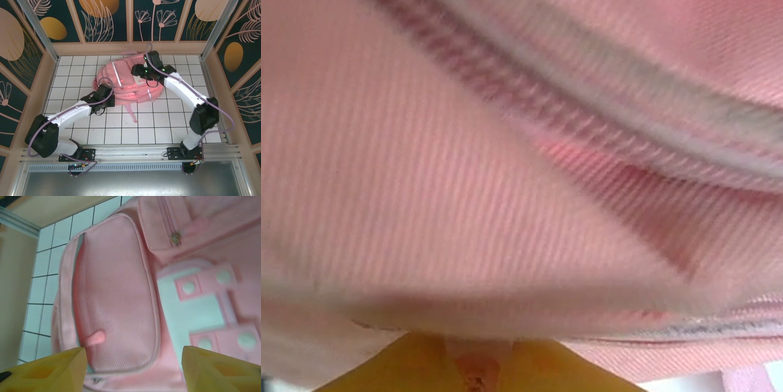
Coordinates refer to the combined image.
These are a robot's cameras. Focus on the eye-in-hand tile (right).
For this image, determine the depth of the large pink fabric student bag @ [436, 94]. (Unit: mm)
Looks like 96 mm.
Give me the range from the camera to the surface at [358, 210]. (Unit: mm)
Close to 90 mm.
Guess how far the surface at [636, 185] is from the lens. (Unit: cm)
Its depth is about 12.5 cm.
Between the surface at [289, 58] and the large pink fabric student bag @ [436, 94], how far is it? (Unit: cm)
Looks like 2.5 cm.
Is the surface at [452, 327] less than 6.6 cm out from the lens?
No.
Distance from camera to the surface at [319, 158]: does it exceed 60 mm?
Yes.
